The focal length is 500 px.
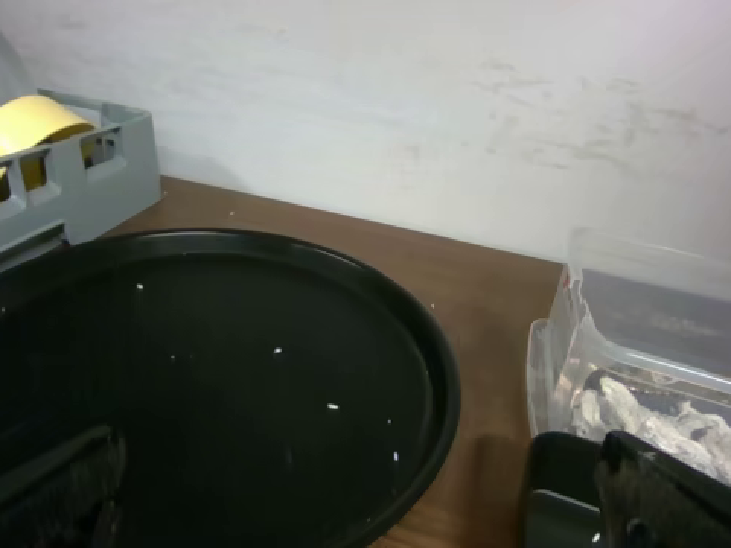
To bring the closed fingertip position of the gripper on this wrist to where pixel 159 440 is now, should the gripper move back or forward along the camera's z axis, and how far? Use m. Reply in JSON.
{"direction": "forward", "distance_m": 0.199}

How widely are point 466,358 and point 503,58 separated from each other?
32.8cm

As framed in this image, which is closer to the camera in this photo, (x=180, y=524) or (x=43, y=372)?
(x=180, y=524)

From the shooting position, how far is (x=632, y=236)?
58.3 cm

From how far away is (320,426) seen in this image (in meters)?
0.320

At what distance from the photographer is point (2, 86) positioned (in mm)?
536

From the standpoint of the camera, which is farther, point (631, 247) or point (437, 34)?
point (437, 34)

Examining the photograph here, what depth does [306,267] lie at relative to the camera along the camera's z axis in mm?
491

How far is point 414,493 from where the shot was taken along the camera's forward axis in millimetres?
264

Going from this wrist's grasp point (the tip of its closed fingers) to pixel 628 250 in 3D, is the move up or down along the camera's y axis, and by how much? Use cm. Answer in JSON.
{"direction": "up", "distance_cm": 5.4}

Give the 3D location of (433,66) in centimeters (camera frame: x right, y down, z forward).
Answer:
(7.5, -23.0, 54.7)

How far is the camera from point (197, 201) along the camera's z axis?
0.614 m

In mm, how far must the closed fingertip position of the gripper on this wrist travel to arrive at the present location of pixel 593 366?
221

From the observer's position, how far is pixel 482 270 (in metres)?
0.563

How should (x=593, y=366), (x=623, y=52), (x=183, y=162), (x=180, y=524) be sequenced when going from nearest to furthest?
1. (x=180, y=524)
2. (x=593, y=366)
3. (x=623, y=52)
4. (x=183, y=162)

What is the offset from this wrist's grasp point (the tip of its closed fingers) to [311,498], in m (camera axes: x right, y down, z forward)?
(-0.029, 0.091, 0.181)

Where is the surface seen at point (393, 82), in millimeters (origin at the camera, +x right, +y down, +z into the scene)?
(32, -218, 563)

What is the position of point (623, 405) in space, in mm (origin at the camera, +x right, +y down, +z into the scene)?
(159, 81, 305)

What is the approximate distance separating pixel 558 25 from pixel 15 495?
0.577 metres

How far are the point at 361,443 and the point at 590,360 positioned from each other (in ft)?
0.478

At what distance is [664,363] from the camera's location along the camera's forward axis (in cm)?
26.0

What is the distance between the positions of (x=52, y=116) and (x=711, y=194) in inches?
26.47

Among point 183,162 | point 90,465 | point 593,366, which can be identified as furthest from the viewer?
point 183,162

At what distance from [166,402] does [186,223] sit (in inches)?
11.29

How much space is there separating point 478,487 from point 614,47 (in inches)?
17.78

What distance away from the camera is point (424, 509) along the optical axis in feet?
0.933
